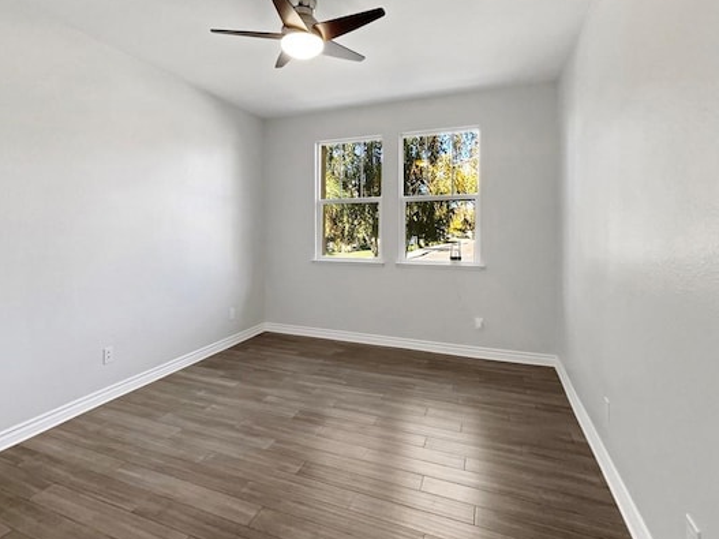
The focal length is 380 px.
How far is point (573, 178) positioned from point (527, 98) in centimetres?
126

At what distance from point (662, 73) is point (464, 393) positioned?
7.89ft

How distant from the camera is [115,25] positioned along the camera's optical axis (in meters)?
2.49

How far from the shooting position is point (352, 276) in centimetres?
443

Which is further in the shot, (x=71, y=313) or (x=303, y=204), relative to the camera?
(x=303, y=204)

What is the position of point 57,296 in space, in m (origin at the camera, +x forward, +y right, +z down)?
(2.52, -2.06, 0.19)

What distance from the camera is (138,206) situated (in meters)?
3.09

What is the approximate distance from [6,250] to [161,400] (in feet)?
4.76

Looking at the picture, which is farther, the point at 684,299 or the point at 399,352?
the point at 399,352

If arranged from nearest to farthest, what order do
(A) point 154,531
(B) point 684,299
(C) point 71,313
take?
(B) point 684,299, (A) point 154,531, (C) point 71,313

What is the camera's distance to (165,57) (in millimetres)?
2991

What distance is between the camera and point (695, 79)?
115 cm

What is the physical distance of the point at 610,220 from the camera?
1968 millimetres

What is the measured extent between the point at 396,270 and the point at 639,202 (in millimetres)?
2791

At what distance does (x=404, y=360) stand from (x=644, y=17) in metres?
3.08

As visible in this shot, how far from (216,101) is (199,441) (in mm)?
3268

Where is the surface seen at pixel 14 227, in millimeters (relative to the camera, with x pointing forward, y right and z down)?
(2249, -2126, -261)

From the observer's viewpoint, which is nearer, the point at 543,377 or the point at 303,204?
the point at 543,377

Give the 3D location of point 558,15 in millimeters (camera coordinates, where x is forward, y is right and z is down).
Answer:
(2474, 1289, -1652)

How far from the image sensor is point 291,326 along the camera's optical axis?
4748 millimetres

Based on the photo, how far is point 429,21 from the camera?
2.50m

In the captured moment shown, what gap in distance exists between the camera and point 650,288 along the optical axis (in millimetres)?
1483

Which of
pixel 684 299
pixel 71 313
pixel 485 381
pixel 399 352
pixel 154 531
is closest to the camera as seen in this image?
pixel 684 299
